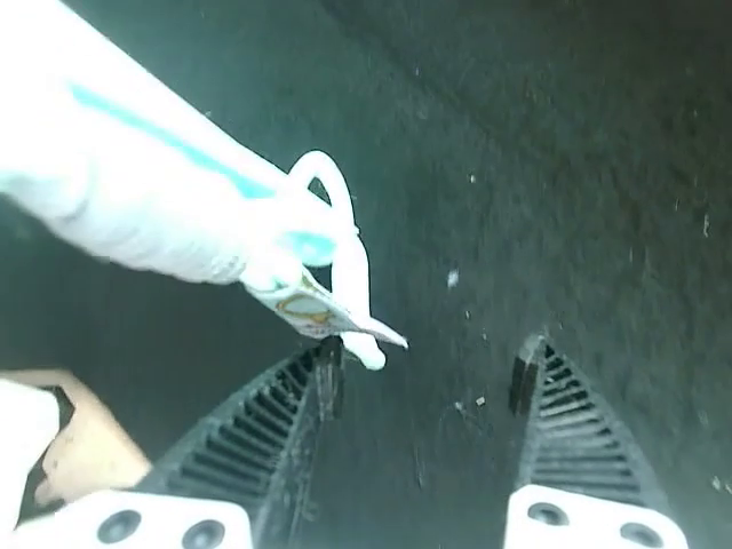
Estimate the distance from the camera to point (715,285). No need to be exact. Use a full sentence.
Judging by eye, point (715,285) is 8 inches from the camera.
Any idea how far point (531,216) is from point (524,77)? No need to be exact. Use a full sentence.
From point (531,216) to point (524,77) it is 3 inches.
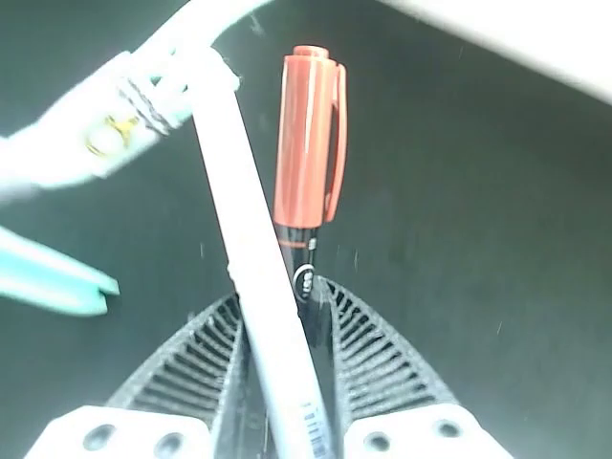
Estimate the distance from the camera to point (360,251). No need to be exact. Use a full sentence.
Judging by eye, point (360,251) is 12 inches from the camera.
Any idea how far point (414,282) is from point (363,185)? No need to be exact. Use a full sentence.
From point (414,282) to point (363,185) it is 3 inches.
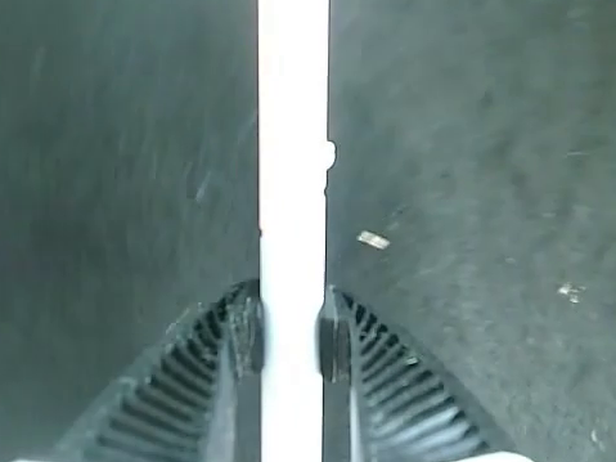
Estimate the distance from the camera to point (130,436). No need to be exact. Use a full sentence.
Judging by eye, point (130,436) is 4 inches from the camera.
